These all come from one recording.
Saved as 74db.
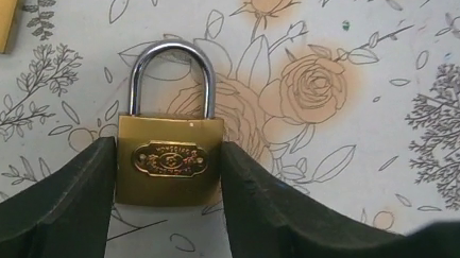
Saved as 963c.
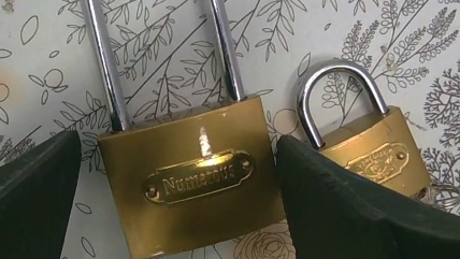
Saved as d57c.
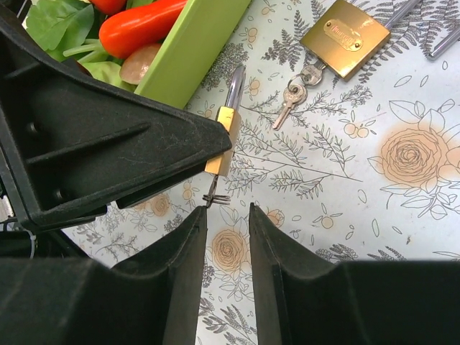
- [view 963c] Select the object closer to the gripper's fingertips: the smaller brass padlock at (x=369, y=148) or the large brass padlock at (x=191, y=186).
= large brass padlock
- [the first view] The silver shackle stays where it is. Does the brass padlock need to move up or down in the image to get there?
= up
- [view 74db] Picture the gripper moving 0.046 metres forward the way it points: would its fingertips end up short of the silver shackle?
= no
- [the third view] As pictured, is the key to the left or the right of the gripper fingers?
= right
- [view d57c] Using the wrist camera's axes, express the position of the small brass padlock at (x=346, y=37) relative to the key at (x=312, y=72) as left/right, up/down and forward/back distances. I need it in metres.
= right: 0.02, up: 0.02 and back: 0.02
